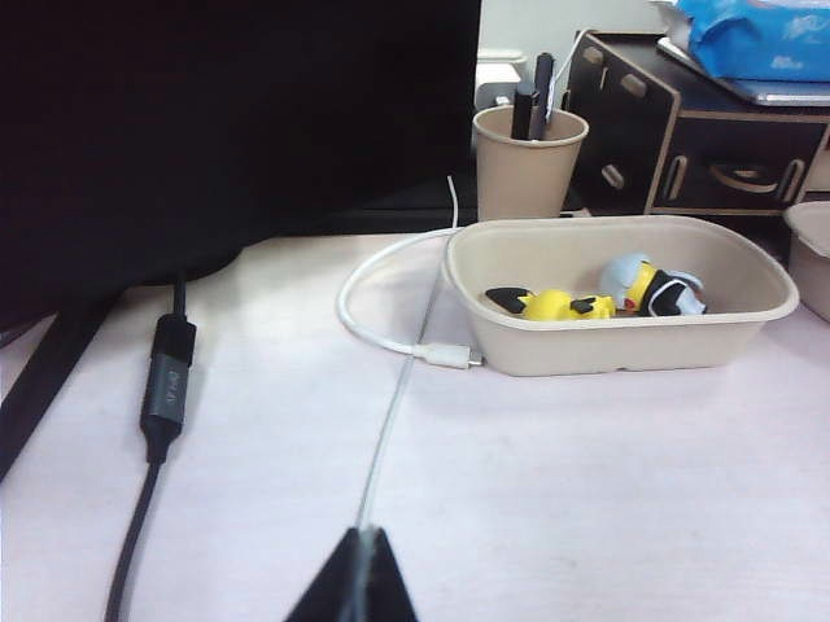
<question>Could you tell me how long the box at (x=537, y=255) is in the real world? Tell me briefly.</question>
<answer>Lengthwise, the box at (x=537, y=255) comes in at around 176 mm.</answer>
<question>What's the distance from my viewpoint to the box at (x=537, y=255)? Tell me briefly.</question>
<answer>The box at (x=537, y=255) has a depth from the camera of 385 mm.</answer>
